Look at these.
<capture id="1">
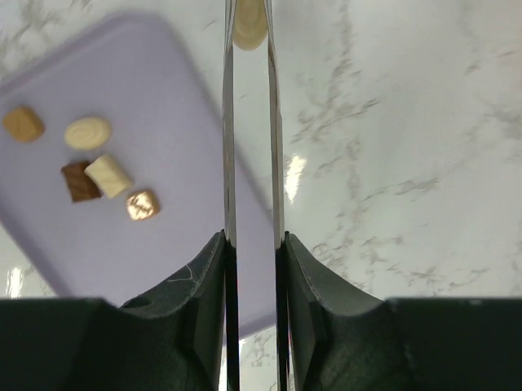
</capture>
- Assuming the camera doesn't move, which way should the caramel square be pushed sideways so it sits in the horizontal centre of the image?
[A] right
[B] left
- A
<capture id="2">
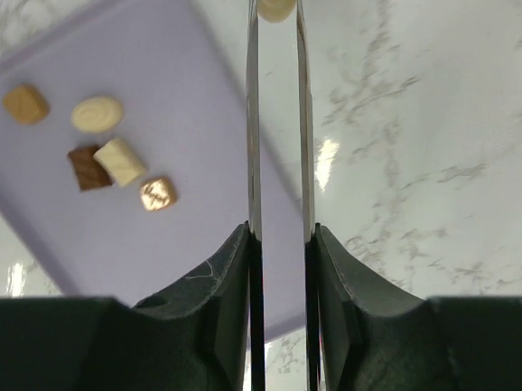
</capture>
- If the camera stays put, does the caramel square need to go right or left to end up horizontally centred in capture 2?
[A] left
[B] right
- B
